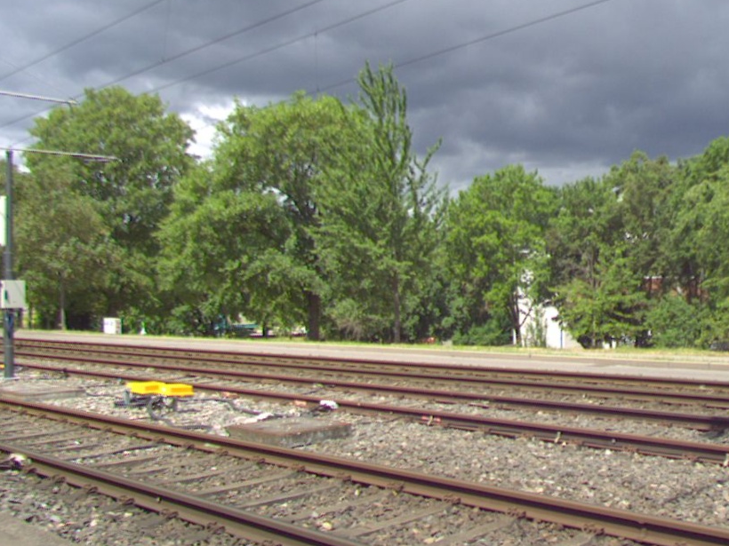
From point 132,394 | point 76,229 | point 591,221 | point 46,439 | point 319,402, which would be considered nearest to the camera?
point 46,439

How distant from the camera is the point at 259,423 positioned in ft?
33.3

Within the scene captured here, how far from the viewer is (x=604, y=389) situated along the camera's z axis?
13.3m

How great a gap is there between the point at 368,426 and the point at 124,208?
2114 inches

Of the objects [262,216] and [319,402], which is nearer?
[319,402]

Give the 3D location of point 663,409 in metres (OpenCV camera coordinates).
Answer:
(3.72, 1.67, 10.63)

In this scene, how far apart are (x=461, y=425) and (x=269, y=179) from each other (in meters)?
41.0

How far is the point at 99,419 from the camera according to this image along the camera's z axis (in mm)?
11223

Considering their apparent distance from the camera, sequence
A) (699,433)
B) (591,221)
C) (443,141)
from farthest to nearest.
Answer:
(591,221) > (443,141) > (699,433)

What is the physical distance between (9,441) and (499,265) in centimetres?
6366

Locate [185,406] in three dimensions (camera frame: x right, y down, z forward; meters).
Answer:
(-2.43, 1.81, 12.94)

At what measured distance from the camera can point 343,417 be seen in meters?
11.2

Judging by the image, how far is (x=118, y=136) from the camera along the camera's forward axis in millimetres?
62110

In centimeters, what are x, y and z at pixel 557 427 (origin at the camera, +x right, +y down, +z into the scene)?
(219, 171, 983)

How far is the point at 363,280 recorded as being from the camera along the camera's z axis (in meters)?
45.4

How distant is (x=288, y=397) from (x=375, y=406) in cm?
120

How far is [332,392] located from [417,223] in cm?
2554

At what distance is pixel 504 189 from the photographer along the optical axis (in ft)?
252

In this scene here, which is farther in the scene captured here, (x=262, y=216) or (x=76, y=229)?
(x=76, y=229)

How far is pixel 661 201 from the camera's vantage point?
59346 mm

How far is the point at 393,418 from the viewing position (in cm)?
1070

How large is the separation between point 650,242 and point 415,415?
48.9m

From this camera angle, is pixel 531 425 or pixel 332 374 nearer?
pixel 531 425
